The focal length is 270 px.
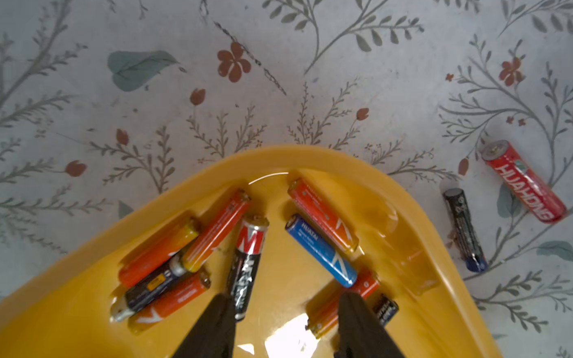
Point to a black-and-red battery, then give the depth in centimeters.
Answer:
(247,261), 14.0 centimeters

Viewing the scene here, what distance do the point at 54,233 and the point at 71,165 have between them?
34 millimetres

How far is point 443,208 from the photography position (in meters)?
0.14

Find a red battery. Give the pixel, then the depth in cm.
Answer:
(524,182), 14.0 cm

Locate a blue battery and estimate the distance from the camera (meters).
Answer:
(319, 251), 0.141 meters

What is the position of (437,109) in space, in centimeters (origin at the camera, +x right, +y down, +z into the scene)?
(7.7, -3.4, 13.5)

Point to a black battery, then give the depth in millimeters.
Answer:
(466, 230), 145 millimeters

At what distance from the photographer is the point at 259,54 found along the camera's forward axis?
12.9cm

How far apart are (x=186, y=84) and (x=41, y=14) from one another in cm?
7.0

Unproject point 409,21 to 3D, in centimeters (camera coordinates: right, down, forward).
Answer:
(6.0, -7.2, 12.6)

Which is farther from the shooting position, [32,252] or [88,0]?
[32,252]

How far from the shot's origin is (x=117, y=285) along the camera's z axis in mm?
147

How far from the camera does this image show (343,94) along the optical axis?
13.3cm

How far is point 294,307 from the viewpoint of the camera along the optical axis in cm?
15.2

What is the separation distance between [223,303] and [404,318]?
119 mm

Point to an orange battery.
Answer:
[332,309]

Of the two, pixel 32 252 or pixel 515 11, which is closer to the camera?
pixel 515 11

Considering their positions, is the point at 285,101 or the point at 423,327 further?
the point at 423,327

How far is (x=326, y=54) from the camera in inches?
5.07

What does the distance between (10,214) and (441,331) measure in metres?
0.23

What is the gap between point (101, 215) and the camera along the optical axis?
0.468 ft

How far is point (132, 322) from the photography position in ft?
0.49
